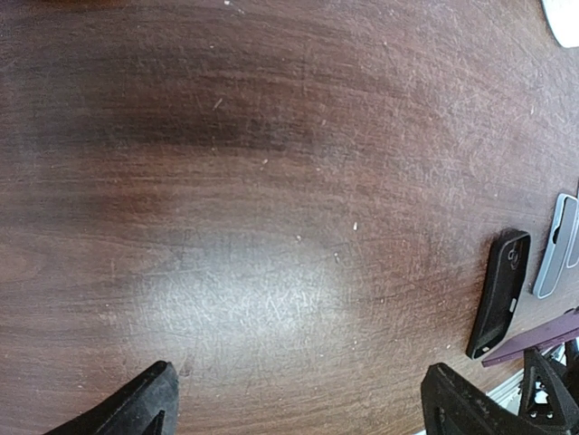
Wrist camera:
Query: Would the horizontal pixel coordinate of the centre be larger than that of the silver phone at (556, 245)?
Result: No
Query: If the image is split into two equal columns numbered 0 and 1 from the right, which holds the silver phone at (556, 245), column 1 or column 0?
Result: Column 0
